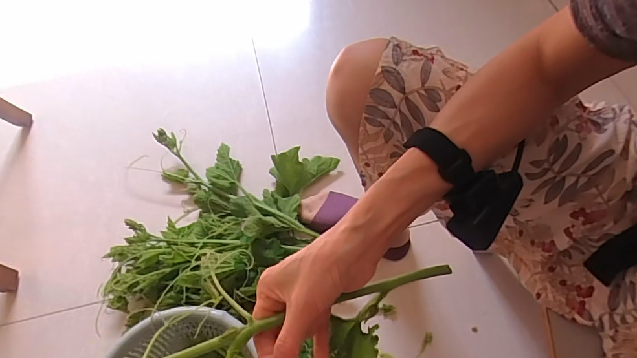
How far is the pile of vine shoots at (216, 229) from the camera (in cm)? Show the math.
Edges: (106, 305), (338, 159)
Actual span ≈ 53.6 cm
Span in pixels = √((338 - 106)² + (305 - 159)²) = 274 px
Focal length ≈ 390 px
Depth = focal length · actual span / span in pixels = 390 · 53.6 / 274 = 76.3 cm
